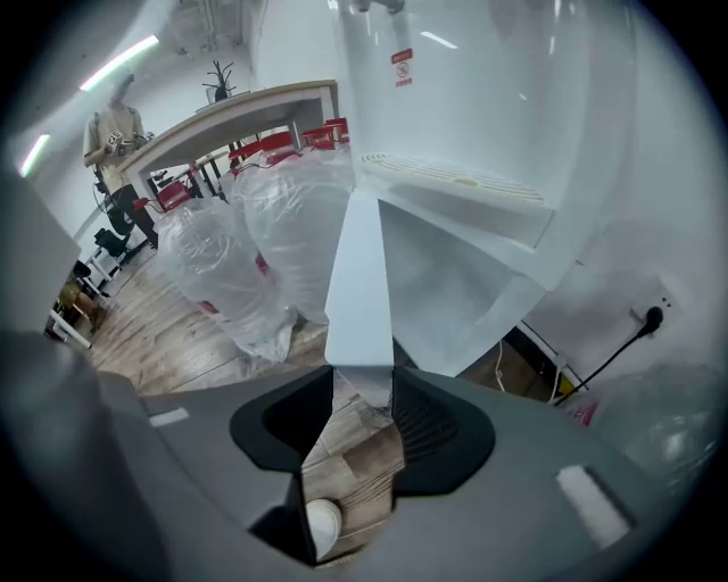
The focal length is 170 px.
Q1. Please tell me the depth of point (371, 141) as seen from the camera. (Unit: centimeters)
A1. 20.1

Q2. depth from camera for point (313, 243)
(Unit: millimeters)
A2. 350

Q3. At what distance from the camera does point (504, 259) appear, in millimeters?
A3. 118

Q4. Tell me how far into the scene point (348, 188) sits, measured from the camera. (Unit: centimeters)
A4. 31.2

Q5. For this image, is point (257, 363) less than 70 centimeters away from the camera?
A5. yes

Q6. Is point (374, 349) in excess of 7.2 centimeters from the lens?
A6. yes

